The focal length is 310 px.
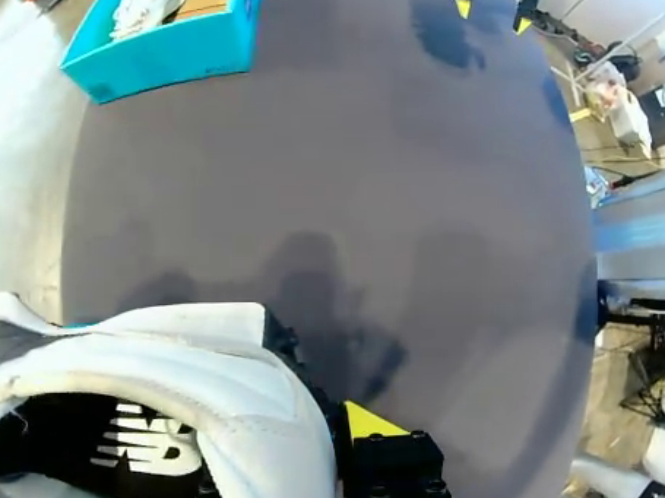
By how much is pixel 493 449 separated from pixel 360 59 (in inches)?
27.21

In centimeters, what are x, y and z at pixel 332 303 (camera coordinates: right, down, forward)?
(0.0, 7.0, 40.0)

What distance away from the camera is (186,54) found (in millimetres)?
361

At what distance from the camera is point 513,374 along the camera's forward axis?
15.92 inches

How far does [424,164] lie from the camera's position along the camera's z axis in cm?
43.4

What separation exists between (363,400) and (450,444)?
0.17 metres

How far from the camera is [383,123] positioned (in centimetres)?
43.7

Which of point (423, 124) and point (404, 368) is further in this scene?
point (423, 124)

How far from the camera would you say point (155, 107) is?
418 millimetres

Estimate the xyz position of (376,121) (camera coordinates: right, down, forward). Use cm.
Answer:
(6.6, -19.3, 43.7)

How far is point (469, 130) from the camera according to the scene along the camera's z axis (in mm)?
449

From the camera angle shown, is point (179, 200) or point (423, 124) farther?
point (423, 124)

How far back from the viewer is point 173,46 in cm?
33.2

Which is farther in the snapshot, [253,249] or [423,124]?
[423,124]

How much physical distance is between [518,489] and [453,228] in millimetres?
521

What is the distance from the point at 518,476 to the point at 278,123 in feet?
2.43

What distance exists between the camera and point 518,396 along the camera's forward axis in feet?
1.31

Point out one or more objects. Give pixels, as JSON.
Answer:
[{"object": "white shoe", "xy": [231, 396]}]
